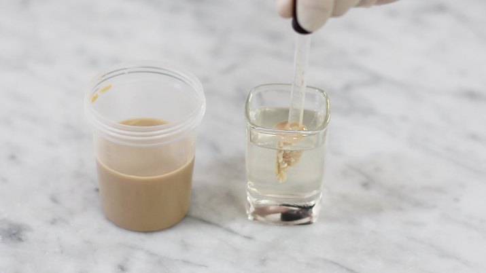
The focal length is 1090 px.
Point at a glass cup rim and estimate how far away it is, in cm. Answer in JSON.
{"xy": [285, 131], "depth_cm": 63.7}
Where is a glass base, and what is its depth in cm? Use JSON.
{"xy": [283, 210], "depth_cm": 66.9}
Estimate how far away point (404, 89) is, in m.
0.788
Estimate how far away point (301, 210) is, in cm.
67.0
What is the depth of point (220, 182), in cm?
70.4
